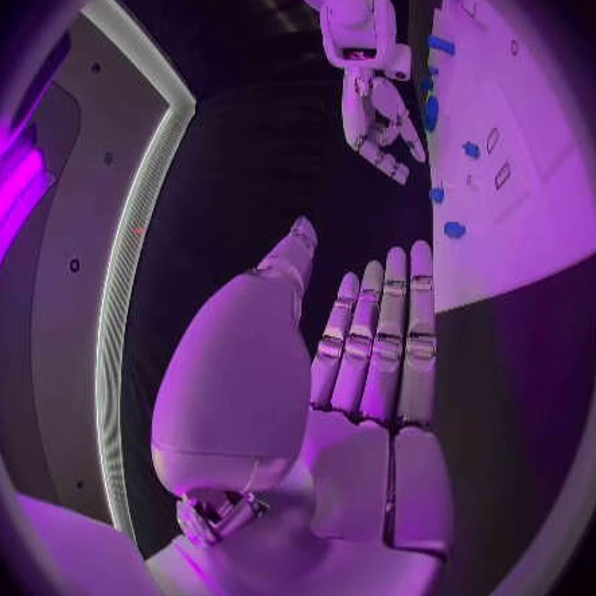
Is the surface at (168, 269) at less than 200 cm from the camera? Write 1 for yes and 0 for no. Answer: 1
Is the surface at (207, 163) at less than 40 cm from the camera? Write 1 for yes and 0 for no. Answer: 0
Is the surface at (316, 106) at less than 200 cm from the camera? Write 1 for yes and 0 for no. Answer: 1
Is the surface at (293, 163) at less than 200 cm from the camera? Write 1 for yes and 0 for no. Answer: 1
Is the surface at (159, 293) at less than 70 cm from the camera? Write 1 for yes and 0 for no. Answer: 0
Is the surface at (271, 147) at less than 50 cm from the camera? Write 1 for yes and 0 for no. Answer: 0
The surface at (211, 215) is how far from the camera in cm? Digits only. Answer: 89.7
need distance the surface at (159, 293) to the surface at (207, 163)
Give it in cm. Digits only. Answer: 74.3
